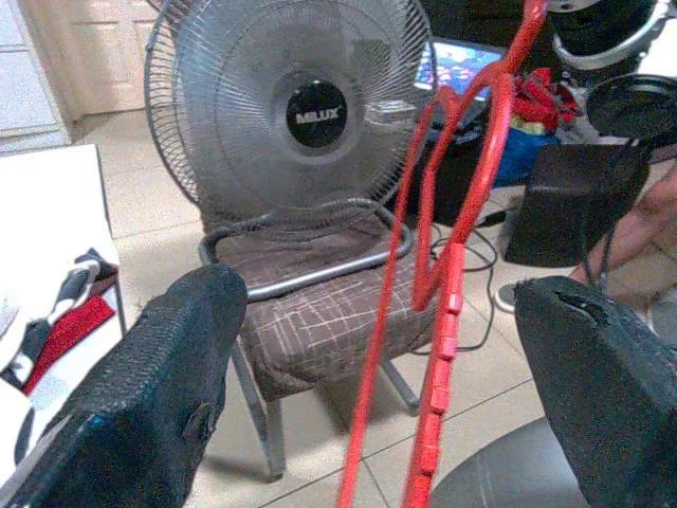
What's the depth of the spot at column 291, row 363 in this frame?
0.712m
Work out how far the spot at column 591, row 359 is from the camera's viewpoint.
0.072m
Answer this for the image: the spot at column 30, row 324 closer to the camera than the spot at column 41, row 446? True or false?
false
